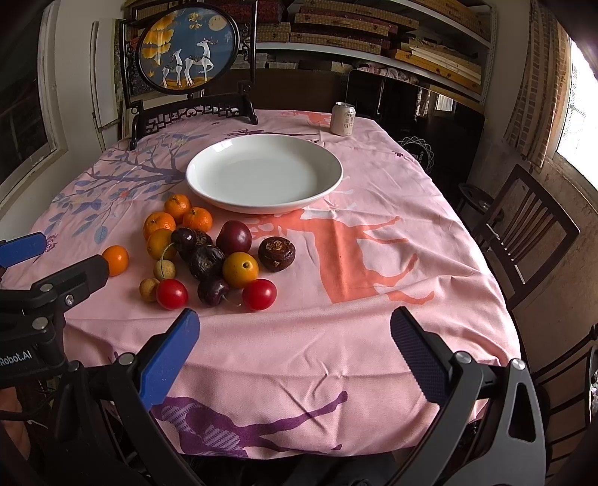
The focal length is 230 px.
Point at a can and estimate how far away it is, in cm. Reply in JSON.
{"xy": [343, 112], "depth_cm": 53.4}
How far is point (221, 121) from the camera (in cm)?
60.5
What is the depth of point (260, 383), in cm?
15.3
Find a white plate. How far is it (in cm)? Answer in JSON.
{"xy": [250, 174], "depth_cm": 37.6}
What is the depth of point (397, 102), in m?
1.04
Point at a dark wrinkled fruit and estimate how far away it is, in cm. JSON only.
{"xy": [277, 252], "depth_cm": 24.2}
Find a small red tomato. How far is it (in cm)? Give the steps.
Pixel: (260, 292)
Endpoints: (242, 294), (276, 294)
Span in pixels = 276 - 242 = 34 px
Real span ≈ 3.2 cm
Depth = focal length × real span / span in pixels = 230 × 3.2 / 34 = 21.6 cm
